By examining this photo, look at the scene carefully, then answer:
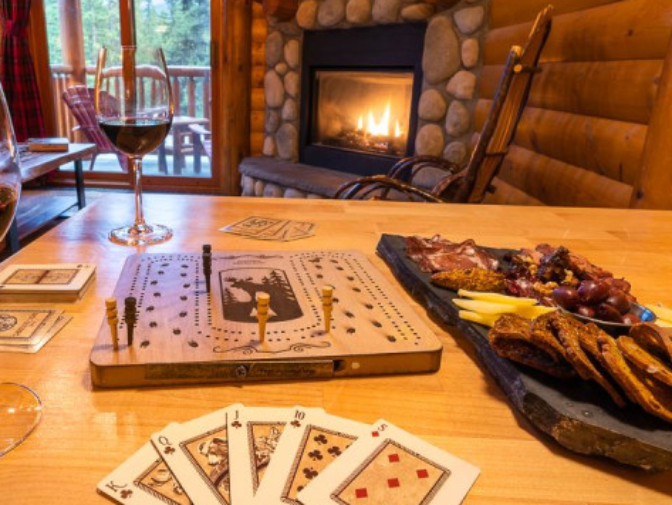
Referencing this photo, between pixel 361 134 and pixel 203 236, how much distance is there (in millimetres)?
3141

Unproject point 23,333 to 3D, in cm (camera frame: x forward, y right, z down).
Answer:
(51, -33, 8)

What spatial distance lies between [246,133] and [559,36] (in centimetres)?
276

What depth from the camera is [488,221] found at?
100cm

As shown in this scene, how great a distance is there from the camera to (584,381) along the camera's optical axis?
469mm

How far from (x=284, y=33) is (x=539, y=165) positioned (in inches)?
93.6

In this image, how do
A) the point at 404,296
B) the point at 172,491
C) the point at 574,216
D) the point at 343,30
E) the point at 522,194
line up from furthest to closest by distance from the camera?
the point at 343,30 → the point at 522,194 → the point at 574,216 → the point at 404,296 → the point at 172,491

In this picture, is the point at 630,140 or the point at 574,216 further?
the point at 630,140

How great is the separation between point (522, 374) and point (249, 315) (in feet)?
0.83

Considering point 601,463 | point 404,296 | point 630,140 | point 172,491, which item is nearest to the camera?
point 172,491

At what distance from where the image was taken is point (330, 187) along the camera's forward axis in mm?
3412

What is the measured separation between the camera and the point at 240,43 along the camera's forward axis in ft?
13.6

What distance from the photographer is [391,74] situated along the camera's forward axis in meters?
3.52

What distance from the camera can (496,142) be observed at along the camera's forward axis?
202 cm

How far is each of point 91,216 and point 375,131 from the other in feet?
9.93

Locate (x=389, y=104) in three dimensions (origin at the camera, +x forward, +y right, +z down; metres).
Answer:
(3.60, 0.35, -1.02)

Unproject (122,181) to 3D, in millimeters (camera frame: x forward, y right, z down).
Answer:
(4644, -2019, -672)

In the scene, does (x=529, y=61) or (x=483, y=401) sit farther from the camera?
(x=529, y=61)

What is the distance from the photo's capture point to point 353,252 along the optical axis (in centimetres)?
74

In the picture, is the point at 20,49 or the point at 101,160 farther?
the point at 101,160

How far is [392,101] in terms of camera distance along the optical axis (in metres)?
3.58

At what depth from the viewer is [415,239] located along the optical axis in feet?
2.45

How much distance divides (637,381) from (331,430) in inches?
9.0
